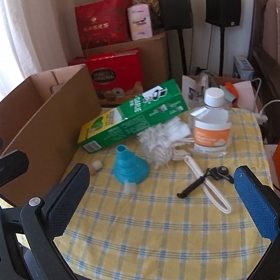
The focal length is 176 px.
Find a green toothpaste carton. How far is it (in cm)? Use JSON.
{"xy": [132, 116], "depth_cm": 31.4}
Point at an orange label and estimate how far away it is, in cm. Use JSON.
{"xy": [211, 124], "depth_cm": 26.6}
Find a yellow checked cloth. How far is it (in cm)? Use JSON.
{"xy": [166, 218], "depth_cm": 23.9}
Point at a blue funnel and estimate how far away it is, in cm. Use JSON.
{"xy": [129, 163], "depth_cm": 28.0}
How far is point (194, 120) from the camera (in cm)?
27.9
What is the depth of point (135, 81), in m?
0.726
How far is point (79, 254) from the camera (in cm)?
18.6
